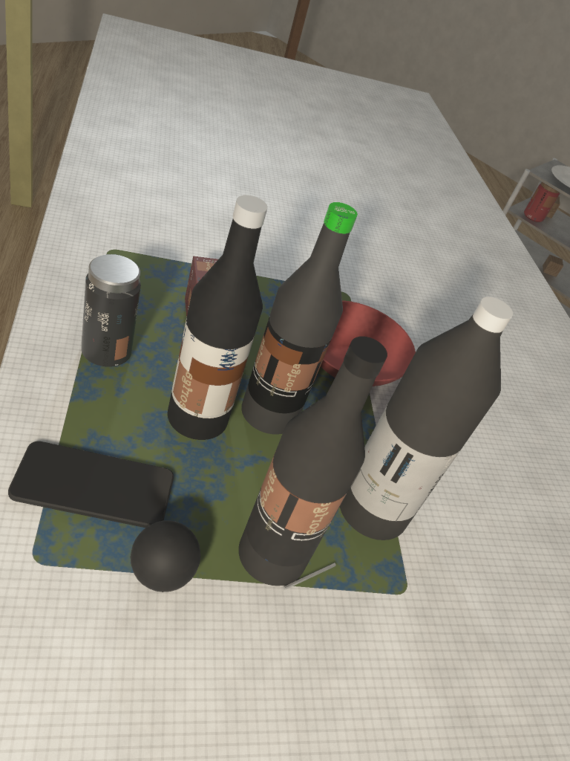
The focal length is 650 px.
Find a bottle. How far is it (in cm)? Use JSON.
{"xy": [311, 472], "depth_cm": 55.1}
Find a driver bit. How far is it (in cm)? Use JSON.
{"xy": [309, 576], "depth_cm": 69.2}
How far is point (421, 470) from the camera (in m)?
0.66
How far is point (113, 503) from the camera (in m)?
0.69
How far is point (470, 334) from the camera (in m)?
0.58
